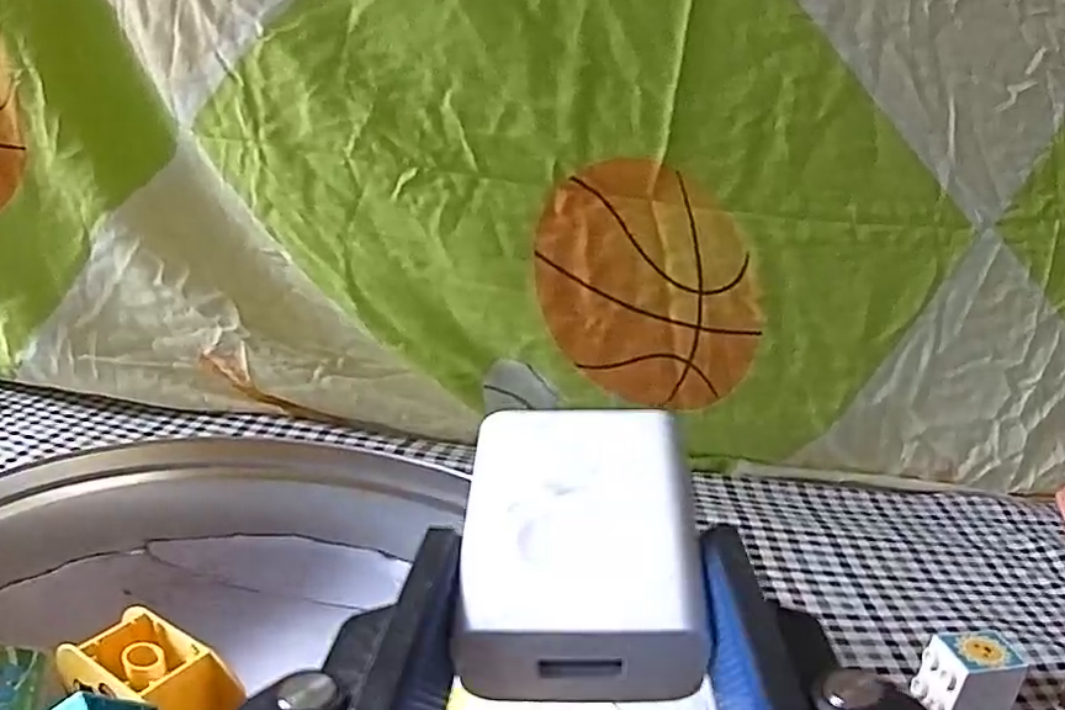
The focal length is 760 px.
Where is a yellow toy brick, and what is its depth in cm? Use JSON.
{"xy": [153, 663], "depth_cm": 18.7}
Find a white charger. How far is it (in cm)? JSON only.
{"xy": [577, 562], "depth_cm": 10.8}
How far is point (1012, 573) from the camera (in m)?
0.421
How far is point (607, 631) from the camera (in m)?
0.098
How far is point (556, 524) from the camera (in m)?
0.114
